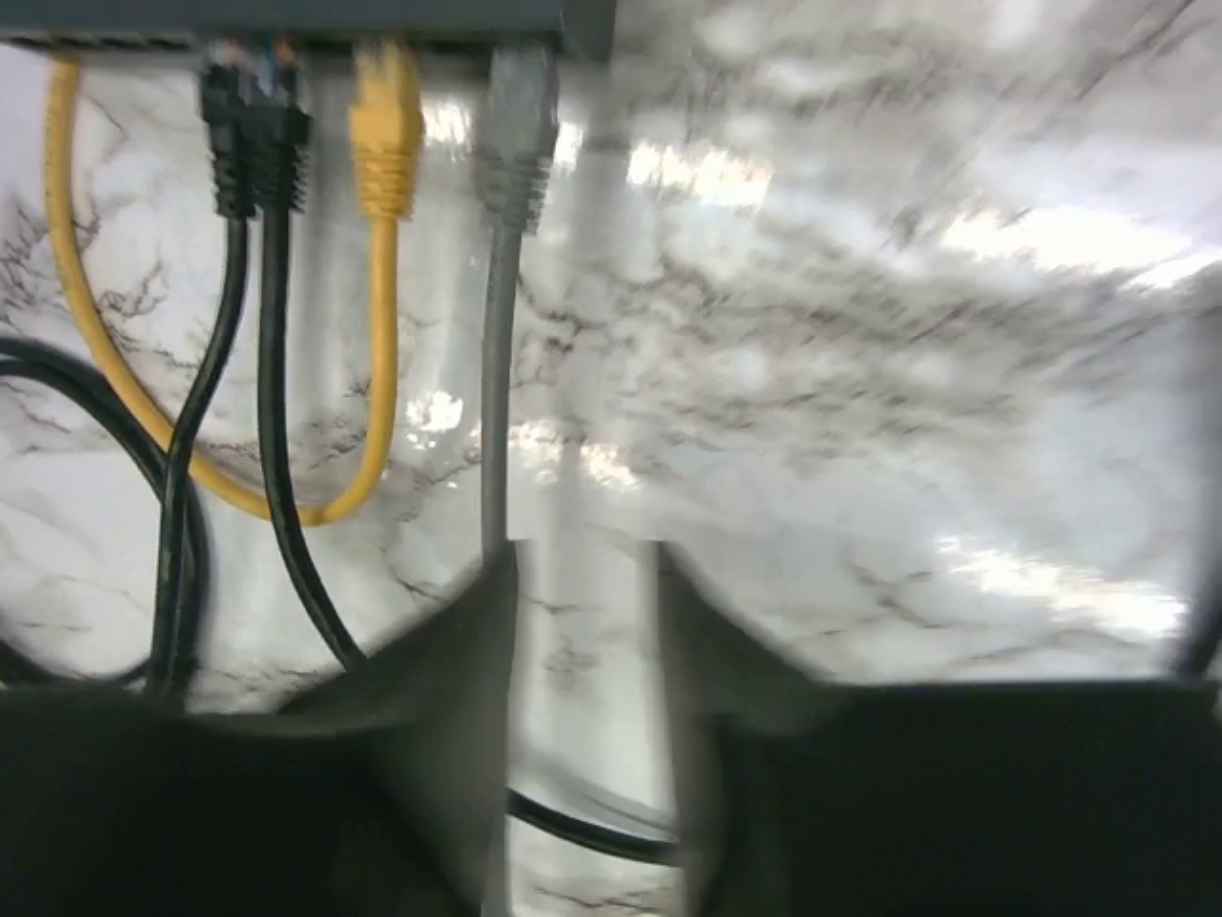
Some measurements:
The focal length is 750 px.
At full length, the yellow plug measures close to 4 cm.
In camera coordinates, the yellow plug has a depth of 16 cm.
